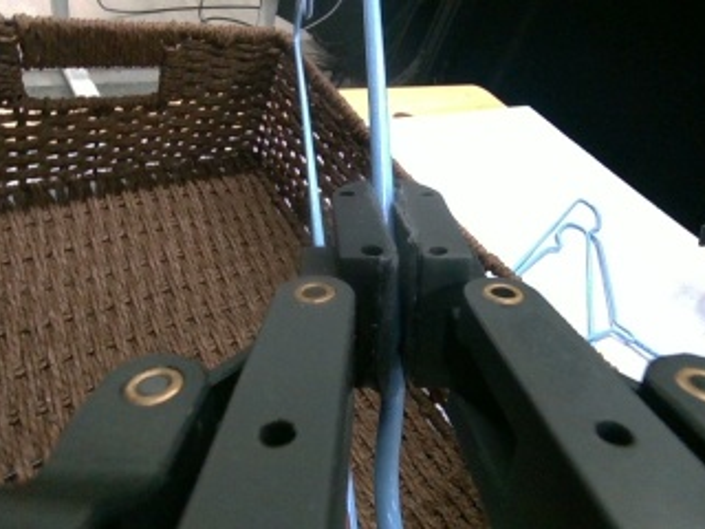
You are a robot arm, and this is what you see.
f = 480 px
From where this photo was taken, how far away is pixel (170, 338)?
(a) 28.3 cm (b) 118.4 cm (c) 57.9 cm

(a) 28.3 cm

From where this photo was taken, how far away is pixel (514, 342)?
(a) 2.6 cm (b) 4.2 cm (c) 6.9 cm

(c) 6.9 cm

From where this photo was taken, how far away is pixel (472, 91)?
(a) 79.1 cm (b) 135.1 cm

(a) 79.1 cm

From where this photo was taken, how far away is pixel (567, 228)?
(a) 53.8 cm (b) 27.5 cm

(a) 53.8 cm

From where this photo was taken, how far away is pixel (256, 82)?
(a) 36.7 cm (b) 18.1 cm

(a) 36.7 cm

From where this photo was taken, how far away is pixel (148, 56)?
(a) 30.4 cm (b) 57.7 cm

(a) 30.4 cm

